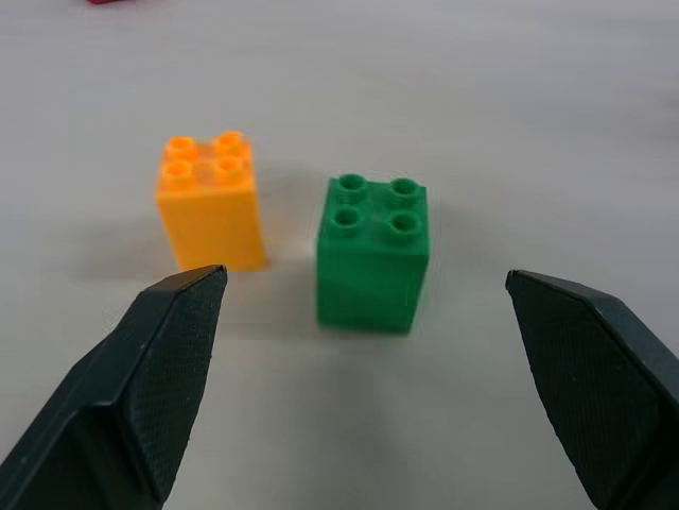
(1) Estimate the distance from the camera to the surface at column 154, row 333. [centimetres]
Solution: 6.5
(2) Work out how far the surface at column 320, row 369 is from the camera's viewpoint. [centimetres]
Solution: 12.8
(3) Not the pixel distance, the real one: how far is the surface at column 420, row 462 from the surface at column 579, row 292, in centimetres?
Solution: 5.8
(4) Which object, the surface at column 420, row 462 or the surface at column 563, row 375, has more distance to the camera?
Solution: surface at column 420, row 462
